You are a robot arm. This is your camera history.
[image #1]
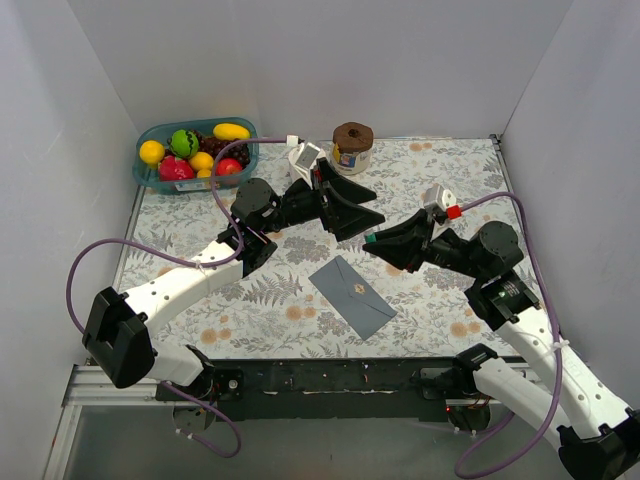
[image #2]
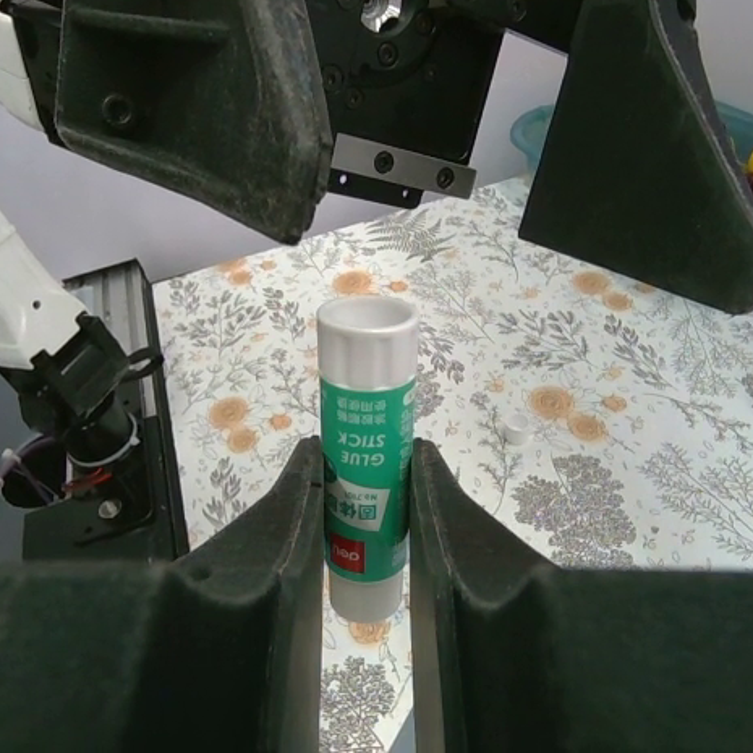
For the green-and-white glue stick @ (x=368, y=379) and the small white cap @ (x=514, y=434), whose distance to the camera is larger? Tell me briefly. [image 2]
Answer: The small white cap is further.
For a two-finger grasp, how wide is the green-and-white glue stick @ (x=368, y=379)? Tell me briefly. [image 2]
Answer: My estimate is 1.7 centimetres.
